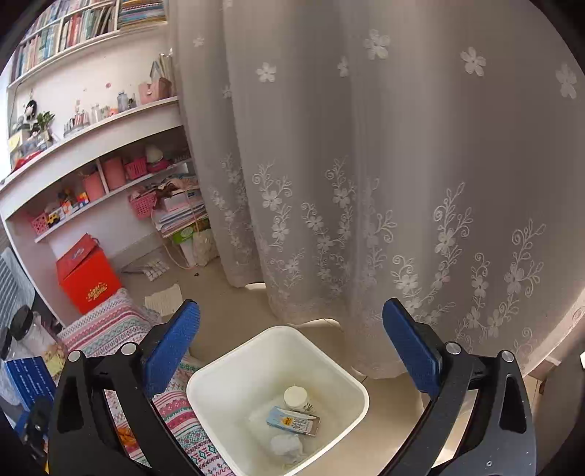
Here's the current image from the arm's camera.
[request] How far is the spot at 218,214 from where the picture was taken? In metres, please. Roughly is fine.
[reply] Looks like 0.67 metres.
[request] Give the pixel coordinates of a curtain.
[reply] 366,165
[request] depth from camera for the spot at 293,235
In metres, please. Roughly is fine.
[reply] It's roughly 0.49 metres from the lens.
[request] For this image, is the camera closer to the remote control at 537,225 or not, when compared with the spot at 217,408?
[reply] I don't see any remote control in this image.
